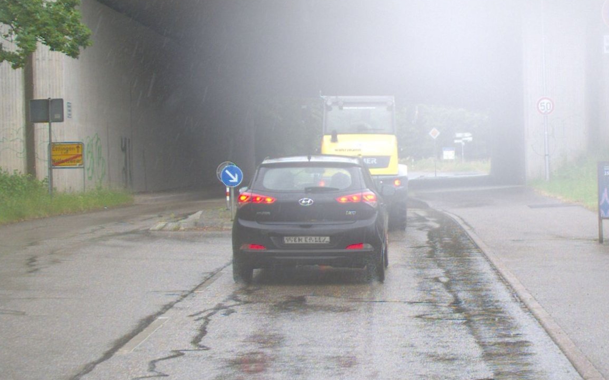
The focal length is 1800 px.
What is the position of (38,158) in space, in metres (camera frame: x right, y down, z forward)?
(-7.84, -0.91, 53.38)

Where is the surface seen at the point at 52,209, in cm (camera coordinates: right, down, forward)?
(-590, 46, 4256)

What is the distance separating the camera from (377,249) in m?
19.4

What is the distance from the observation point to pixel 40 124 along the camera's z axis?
2100 inches

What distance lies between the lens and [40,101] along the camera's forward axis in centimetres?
5342

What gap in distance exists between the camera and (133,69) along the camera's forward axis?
2471 inches

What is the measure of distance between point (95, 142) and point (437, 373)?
126 ft

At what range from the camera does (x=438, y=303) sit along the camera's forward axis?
17.8 m

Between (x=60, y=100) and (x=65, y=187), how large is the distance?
3965 mm

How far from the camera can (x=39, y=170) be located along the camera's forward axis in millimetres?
53418

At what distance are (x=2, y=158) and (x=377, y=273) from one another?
34610mm

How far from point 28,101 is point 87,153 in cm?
411

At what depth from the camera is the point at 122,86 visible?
199 feet

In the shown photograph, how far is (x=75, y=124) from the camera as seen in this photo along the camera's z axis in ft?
177

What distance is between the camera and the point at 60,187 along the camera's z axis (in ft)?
167

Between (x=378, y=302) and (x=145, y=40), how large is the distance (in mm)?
47912

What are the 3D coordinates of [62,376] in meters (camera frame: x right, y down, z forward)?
(-1.63, 1.25, 12.23)
